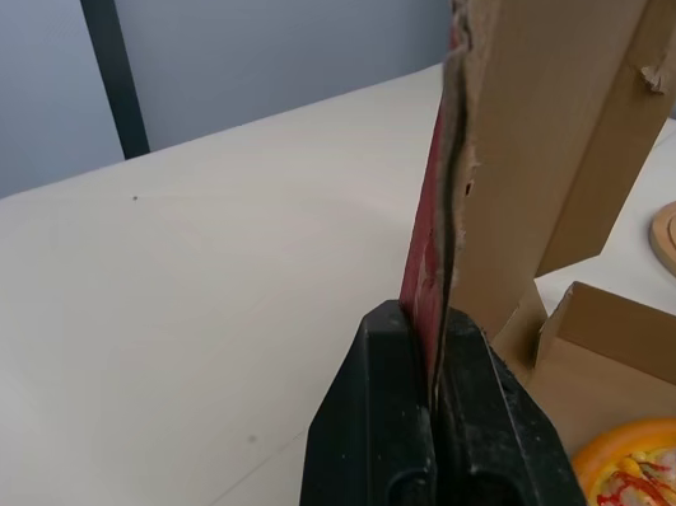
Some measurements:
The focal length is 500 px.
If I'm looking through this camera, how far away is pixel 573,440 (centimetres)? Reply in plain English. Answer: 26.7 cm.
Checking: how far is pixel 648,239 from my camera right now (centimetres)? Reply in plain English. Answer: 43.2 cm.
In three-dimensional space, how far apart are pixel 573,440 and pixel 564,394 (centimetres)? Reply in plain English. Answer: About 3.0 cm, straight-line.
